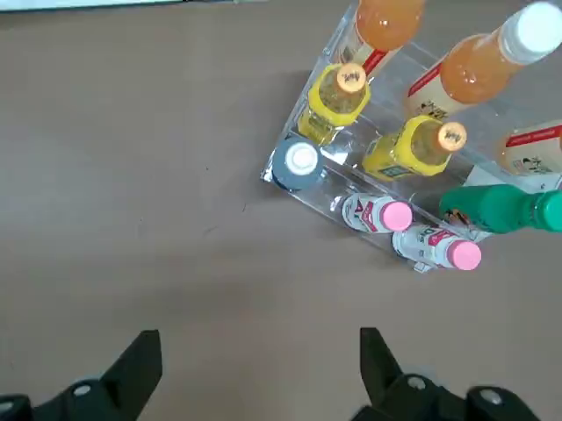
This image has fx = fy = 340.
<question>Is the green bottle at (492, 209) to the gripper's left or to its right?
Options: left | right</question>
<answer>right</answer>
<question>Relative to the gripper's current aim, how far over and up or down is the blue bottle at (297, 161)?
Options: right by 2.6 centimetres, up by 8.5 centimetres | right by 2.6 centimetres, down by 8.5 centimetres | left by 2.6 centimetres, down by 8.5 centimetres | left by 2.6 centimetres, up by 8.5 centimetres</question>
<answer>right by 2.6 centimetres, up by 8.5 centimetres</answer>
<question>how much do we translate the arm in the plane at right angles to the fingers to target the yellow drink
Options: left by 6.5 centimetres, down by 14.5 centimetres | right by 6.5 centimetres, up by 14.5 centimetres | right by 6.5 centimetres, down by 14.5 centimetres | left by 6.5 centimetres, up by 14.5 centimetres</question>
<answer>right by 6.5 centimetres, up by 14.5 centimetres</answer>
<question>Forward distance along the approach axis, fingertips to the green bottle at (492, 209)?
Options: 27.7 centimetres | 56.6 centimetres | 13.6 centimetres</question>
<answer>27.7 centimetres</answer>
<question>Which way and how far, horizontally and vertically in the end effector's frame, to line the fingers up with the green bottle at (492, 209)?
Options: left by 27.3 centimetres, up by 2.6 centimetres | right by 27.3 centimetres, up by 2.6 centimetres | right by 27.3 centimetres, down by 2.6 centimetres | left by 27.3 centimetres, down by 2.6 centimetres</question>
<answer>right by 27.3 centimetres, up by 2.6 centimetres</answer>
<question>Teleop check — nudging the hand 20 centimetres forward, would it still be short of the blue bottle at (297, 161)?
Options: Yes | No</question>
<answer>Yes</answer>
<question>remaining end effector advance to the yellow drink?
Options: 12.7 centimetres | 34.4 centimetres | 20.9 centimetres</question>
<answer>20.9 centimetres</answer>
